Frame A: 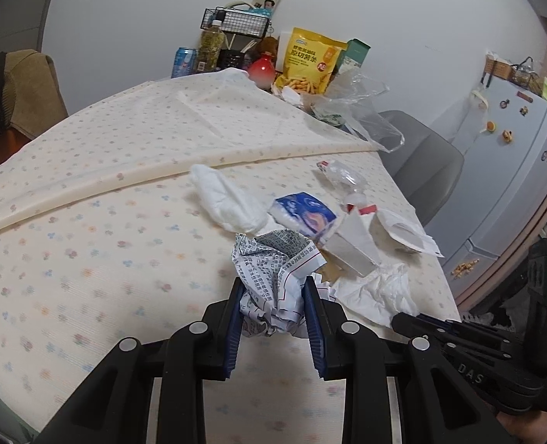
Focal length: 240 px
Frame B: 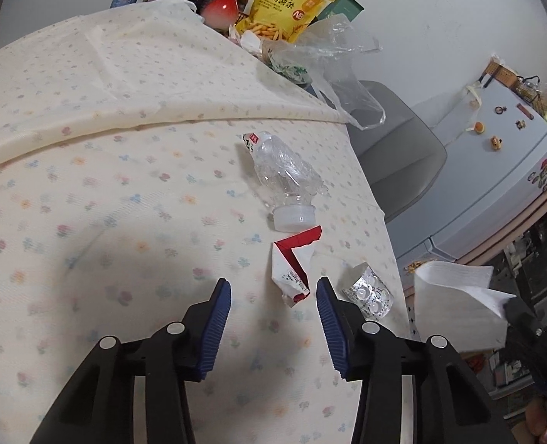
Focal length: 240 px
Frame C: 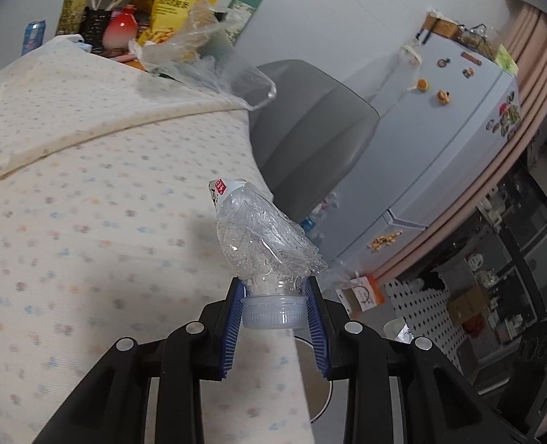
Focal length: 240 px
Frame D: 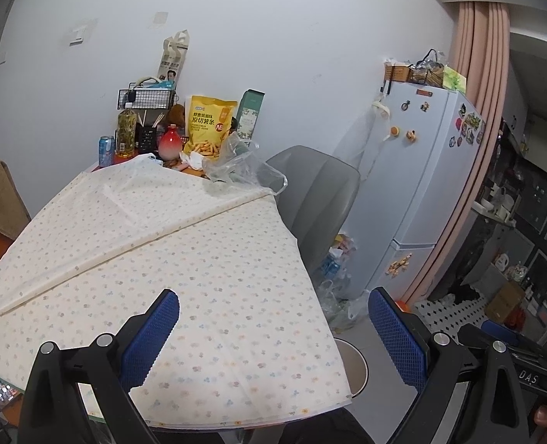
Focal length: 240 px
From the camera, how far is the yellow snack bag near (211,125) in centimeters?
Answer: 91.0
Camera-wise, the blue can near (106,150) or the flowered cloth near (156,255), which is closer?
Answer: flowered cloth
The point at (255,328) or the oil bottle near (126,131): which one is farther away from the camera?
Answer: oil bottle near (126,131)
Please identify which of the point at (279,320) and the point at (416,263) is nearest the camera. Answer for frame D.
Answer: point at (279,320)
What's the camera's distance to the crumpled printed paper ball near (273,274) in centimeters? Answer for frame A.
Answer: 11.7
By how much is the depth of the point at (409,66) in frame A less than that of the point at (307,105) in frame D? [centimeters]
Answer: 35.7
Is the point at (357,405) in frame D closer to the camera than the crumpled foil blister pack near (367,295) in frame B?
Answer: Nope.
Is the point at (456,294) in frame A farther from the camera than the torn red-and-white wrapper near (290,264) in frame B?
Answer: Yep.
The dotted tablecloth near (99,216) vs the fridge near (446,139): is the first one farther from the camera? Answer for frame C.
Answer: Nope.
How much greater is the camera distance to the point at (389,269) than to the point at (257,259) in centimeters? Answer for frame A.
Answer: 8.5
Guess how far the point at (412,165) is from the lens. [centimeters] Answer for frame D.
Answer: 104.2
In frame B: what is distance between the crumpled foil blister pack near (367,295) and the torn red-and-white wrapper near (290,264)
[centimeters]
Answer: 7.1
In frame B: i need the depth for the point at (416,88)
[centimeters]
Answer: 84.5
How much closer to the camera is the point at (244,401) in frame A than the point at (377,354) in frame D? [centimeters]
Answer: 102.9
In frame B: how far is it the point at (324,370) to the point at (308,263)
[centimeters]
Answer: 8.2
